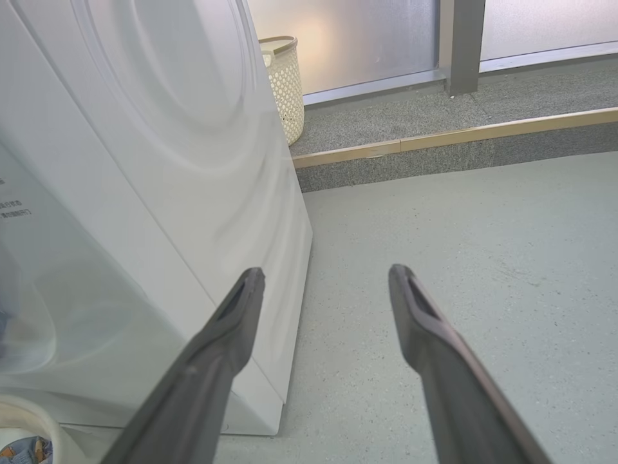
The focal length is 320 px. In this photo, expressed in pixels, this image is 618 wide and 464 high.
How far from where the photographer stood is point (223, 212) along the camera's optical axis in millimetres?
360

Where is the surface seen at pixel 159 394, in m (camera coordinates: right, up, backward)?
(-0.030, -0.033, -0.066)

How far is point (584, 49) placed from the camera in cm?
91.1

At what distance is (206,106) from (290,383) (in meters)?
0.438

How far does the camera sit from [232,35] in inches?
16.35

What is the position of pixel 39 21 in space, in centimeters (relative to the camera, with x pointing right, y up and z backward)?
(-14.9, 11.6, -17.3)

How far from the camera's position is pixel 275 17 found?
0.987m

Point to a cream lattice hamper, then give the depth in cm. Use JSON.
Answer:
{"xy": [286, 84], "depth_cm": 82.6}

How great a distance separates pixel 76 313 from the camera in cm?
25.7

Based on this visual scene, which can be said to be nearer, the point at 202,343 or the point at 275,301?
the point at 202,343

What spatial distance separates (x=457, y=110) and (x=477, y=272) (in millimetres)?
527

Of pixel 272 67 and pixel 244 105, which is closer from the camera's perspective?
pixel 244 105

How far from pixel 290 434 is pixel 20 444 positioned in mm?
350

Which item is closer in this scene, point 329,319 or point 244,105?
point 244,105

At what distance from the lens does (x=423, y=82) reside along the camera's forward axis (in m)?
1.015

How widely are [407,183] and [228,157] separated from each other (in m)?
0.639

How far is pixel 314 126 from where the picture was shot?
1031 mm

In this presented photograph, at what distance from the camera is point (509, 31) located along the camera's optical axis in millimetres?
932
